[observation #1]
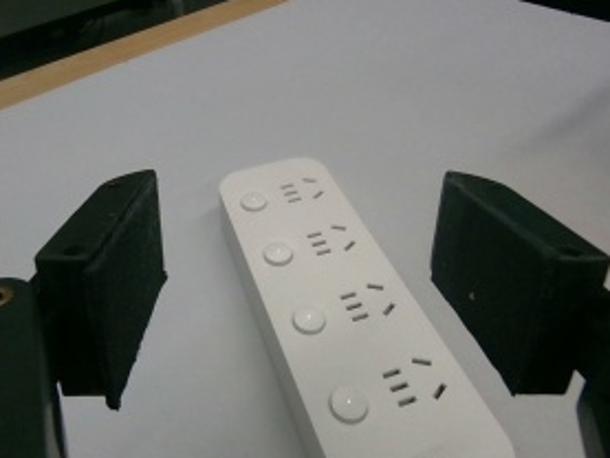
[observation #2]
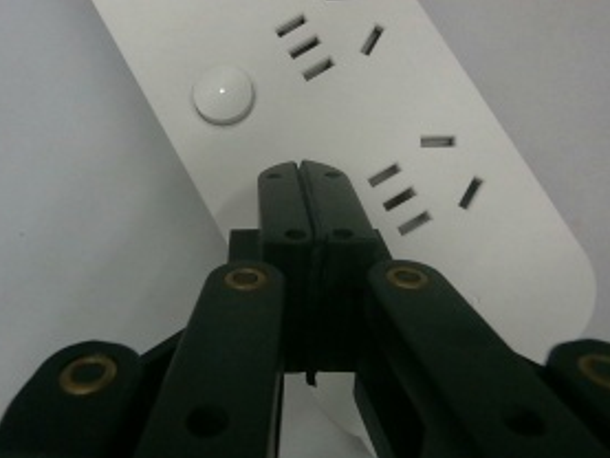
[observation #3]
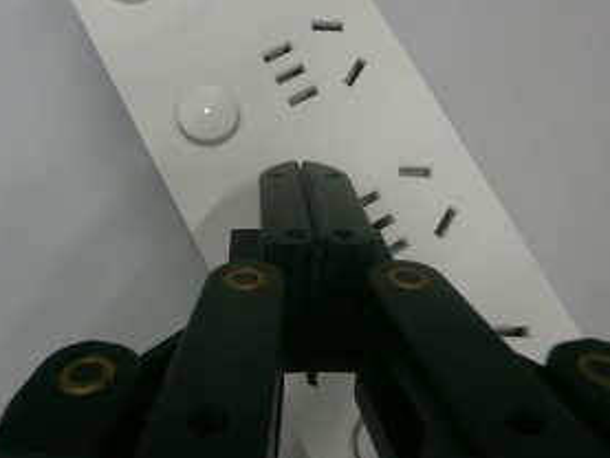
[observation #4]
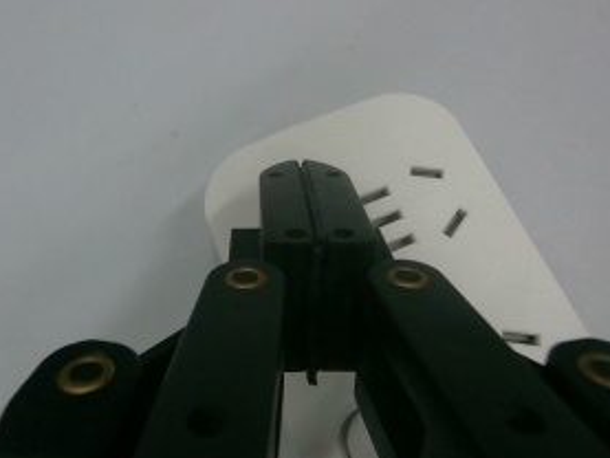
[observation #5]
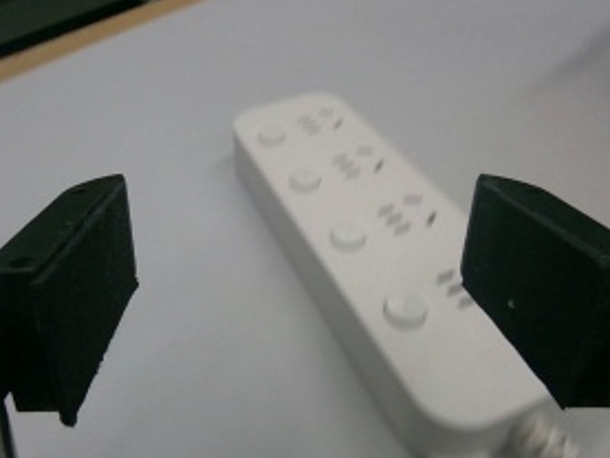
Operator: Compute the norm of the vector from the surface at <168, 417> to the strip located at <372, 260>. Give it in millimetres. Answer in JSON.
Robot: {"result_mm": 99}
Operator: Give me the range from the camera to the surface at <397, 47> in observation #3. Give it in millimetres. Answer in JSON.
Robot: {"result_mm": 120}
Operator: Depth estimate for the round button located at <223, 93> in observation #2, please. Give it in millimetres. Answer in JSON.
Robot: {"result_mm": 111}
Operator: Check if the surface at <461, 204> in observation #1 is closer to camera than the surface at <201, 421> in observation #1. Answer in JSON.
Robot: {"result": true}
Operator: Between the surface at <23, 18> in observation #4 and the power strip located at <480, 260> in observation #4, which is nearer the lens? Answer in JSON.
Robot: {"result": "power strip located at <480, 260> in observation #4"}
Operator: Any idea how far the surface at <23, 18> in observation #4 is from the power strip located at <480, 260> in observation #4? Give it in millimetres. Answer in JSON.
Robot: {"result_mm": 177}
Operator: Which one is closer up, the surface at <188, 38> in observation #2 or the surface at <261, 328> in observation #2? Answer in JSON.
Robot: {"result": "surface at <261, 328> in observation #2"}
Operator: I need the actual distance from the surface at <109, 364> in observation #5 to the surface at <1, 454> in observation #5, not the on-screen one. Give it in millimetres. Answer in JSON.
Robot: {"result_mm": 155}
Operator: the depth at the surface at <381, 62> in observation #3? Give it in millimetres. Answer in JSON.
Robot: {"result_mm": 119}
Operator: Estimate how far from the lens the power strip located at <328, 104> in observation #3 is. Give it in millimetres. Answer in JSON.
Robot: {"result_mm": 115}
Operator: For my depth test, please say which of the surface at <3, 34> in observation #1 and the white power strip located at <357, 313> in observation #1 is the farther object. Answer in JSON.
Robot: {"result": "surface at <3, 34> in observation #1"}
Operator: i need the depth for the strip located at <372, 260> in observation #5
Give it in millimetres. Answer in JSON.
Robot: {"result_mm": 192}
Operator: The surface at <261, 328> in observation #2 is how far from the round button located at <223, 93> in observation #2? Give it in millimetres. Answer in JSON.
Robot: {"result_mm": 68}
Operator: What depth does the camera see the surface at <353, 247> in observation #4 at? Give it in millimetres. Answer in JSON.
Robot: {"result_mm": 78}
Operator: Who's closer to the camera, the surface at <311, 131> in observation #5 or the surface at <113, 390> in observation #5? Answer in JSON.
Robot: {"result": "surface at <113, 390> in observation #5"}
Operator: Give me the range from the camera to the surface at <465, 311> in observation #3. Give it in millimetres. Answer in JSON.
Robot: {"result_mm": 65}
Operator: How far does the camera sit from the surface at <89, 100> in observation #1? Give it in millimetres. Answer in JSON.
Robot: {"result_mm": 410}
